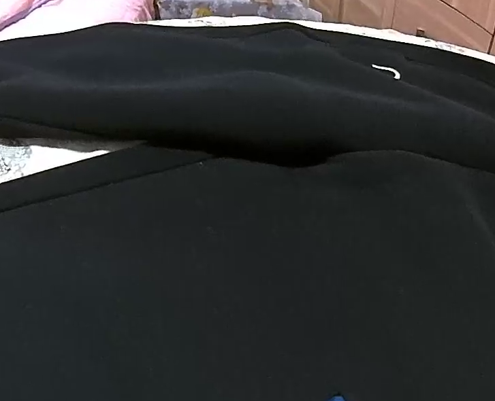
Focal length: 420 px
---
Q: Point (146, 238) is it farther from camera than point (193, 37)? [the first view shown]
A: No
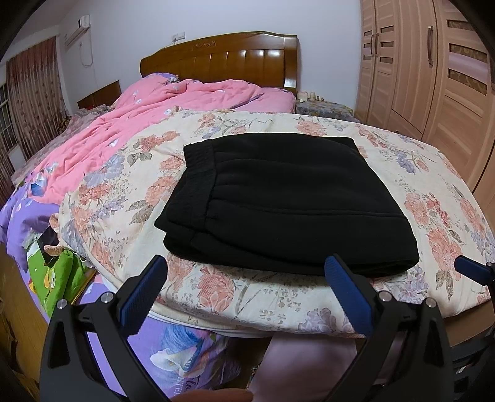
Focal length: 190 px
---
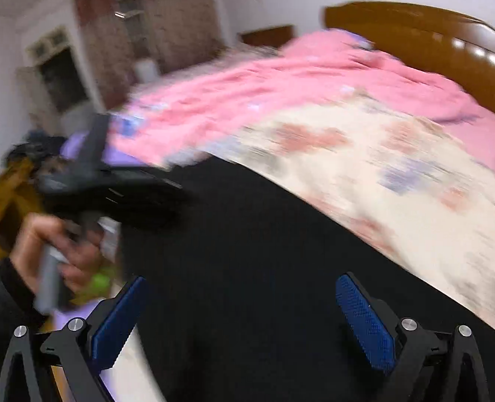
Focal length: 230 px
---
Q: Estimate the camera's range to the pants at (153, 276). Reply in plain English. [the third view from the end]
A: 0.169 metres, roughly.
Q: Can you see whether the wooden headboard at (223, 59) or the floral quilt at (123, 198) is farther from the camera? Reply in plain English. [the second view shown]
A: I think the wooden headboard.
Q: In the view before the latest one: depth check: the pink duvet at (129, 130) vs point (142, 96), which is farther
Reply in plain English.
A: The more distant is point (142, 96).
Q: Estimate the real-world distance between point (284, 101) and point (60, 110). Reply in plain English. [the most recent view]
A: Close to 3.694 metres.
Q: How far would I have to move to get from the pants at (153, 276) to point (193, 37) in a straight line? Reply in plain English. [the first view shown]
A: About 0.232 metres, straight-line.
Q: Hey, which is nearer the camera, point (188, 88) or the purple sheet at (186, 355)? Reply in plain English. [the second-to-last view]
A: Should be the purple sheet at (186, 355).
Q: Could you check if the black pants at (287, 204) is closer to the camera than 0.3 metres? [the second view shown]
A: Yes
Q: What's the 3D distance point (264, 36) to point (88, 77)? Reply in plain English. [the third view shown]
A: About 2.590 metres apart.
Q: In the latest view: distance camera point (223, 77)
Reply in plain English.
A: The depth is 0.963 metres.
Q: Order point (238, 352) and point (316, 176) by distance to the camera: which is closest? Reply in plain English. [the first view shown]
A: Should be point (238, 352).
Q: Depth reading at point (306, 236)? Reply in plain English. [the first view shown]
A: The camera is 0.189 metres from point (306, 236).
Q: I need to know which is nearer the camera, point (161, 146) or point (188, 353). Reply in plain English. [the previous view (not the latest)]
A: Point (188, 353) is closest.
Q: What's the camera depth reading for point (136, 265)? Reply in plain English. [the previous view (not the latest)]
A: The depth is 0.215 metres.
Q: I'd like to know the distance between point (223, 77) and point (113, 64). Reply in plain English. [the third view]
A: Somewhere around 2.866 metres.
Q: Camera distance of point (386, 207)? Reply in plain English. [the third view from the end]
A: That's 0.199 metres.
